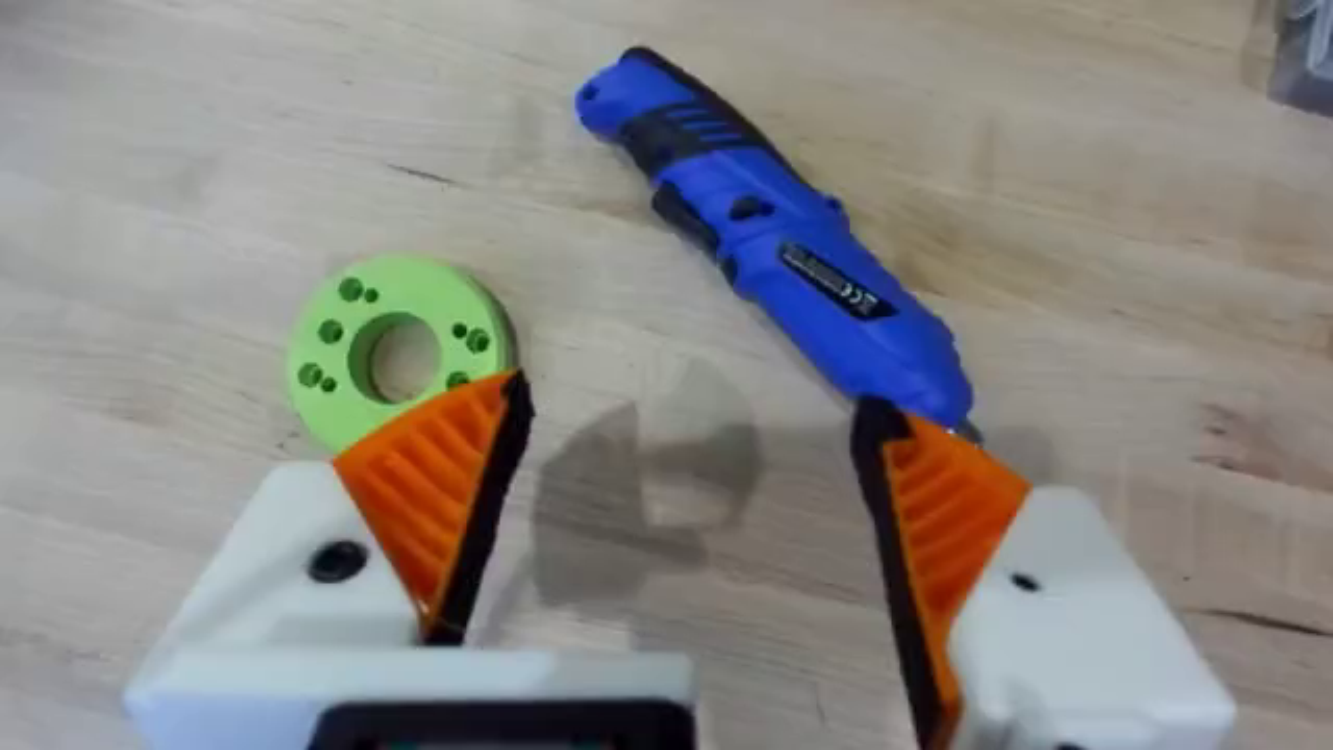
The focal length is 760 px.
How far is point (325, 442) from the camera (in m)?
0.306
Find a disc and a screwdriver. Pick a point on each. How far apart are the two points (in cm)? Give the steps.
Disc: at (396, 355), depth ≈ 32.5 cm
Screwdriver: at (771, 219), depth ≈ 29.7 cm
Difference in the image plane ≈ 16.5 cm
Depth difference = 32.5 - 29.7 = 2.8 cm
Total distance = √(difference in the image plane² + depth difference²) = √(16.5² + 2.8²) = 16.7 cm
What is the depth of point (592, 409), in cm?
32.5
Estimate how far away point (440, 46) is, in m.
0.351
